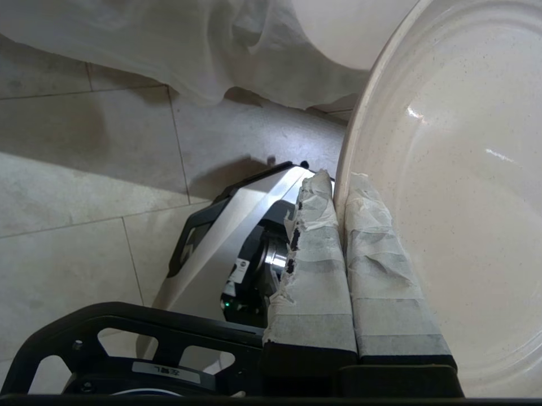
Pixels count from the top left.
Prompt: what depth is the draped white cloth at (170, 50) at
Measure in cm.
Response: 58.7

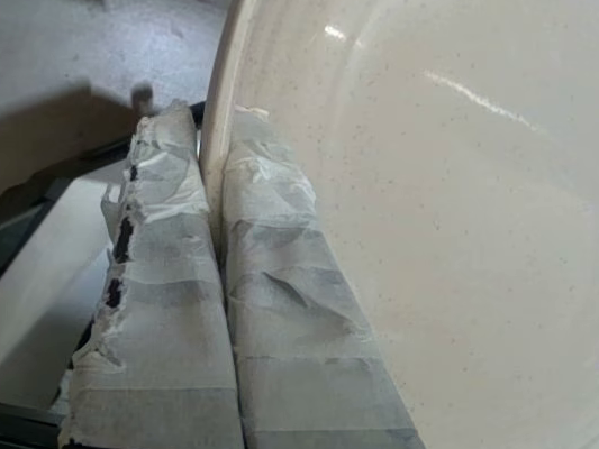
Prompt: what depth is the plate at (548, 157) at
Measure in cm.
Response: 20.2

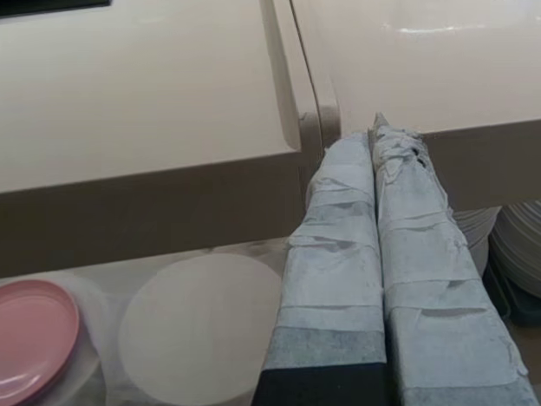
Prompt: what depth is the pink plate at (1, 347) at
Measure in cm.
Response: 76.6

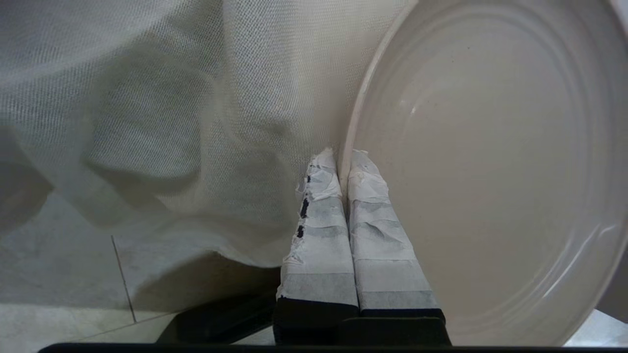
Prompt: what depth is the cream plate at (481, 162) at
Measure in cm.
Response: 18.1

